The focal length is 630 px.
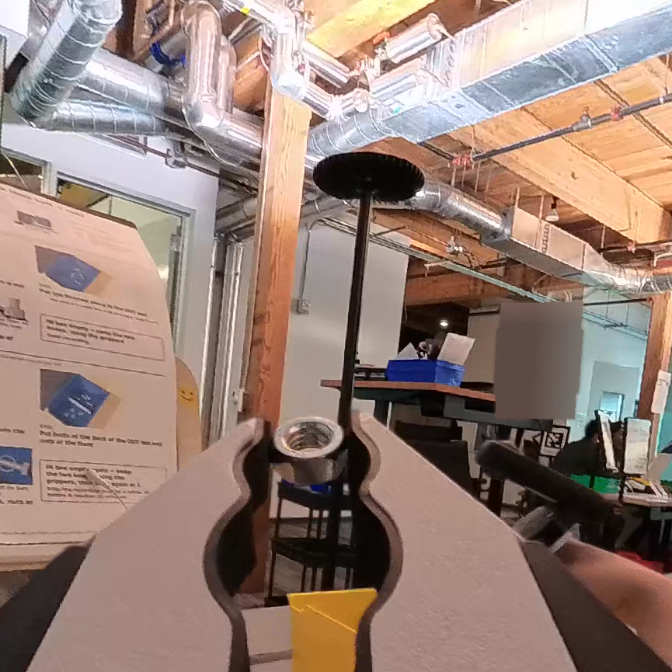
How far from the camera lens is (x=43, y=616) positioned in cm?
7.5

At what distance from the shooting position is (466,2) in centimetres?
396.5

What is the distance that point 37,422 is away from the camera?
569 mm

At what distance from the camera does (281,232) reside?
11.776ft

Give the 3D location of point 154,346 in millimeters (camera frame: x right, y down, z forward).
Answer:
(-198, 20, 684)

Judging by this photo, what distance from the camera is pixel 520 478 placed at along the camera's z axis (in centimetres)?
54.3

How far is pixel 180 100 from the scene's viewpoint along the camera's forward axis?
12.786ft

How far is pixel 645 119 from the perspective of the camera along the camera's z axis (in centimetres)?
502.8

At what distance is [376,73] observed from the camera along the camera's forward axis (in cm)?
357.6

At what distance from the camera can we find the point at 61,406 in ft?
1.94
